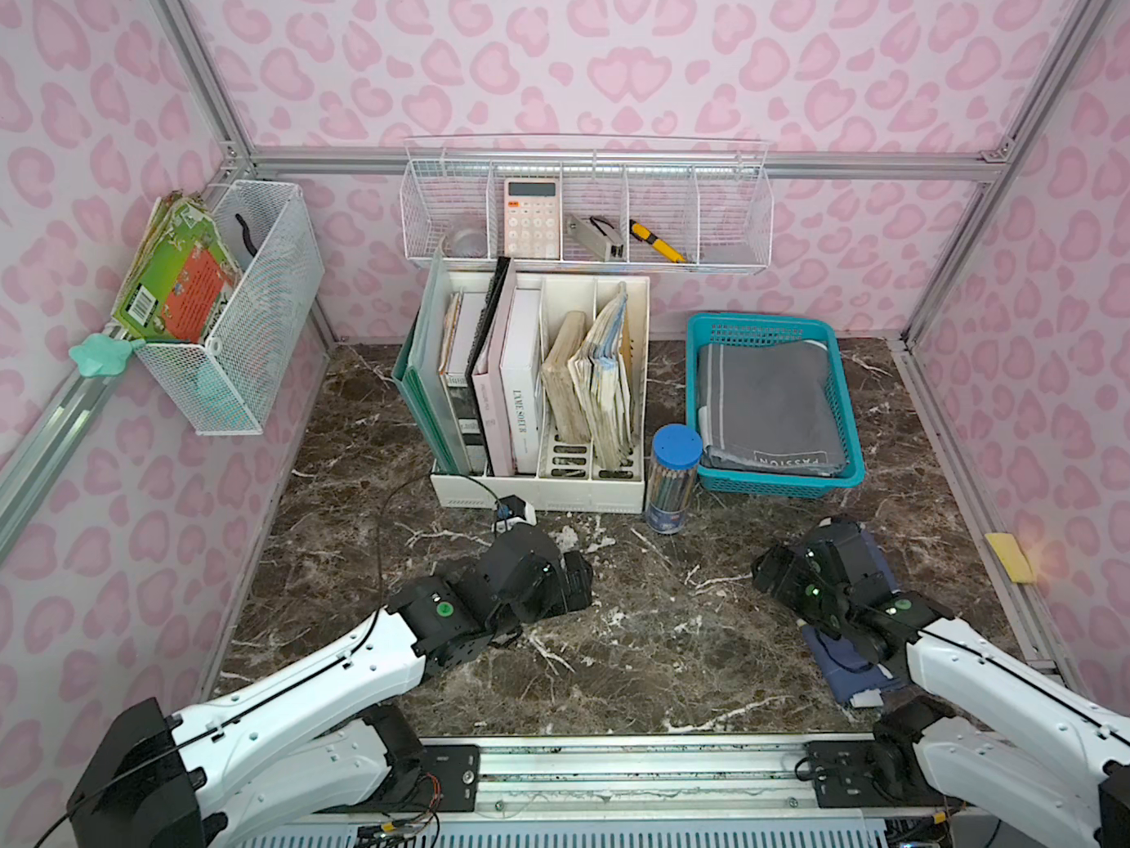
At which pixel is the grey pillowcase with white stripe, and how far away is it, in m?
(763, 406), 1.012 m
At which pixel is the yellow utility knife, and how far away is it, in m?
(658, 243), 0.999 m
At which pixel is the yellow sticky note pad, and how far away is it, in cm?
(1020, 569), 95.5 cm
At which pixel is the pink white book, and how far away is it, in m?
(504, 378), 0.844 m
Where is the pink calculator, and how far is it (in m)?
(531, 204), 0.965 m
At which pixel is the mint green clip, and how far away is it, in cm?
(96, 357), 63.1 cm
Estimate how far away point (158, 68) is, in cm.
79.8
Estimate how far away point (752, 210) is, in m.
1.018
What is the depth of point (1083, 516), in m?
0.867
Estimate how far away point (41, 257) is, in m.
0.632
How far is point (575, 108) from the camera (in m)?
0.929
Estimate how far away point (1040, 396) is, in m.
0.948
